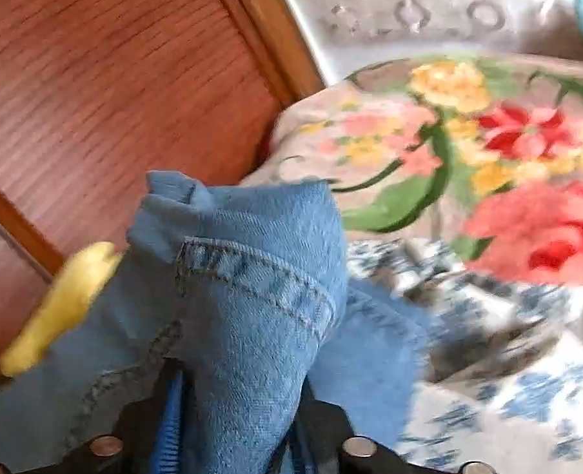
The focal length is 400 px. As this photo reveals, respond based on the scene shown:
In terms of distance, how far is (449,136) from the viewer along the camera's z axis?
24.77 inches

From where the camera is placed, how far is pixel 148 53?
23.91 inches

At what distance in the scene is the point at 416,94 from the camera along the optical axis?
0.752 meters

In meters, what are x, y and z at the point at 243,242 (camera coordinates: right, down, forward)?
(-0.013, 0.002, 0.104)

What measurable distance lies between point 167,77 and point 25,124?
271 millimetres

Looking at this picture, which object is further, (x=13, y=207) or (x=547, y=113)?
(x=547, y=113)

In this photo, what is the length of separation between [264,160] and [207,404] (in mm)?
794

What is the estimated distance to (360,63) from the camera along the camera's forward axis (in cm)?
166.8

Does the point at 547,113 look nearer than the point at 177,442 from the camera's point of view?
No

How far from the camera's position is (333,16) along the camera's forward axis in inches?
60.45

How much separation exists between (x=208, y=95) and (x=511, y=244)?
1.920 ft

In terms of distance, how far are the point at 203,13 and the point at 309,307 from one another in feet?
2.507

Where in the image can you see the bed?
[561,446]

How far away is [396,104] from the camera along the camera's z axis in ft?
2.414

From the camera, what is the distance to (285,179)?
0.647 metres

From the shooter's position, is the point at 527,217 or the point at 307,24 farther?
the point at 307,24

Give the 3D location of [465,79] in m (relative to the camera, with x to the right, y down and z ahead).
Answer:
(0.381, -0.339, 0.744)

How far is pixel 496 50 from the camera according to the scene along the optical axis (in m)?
1.264
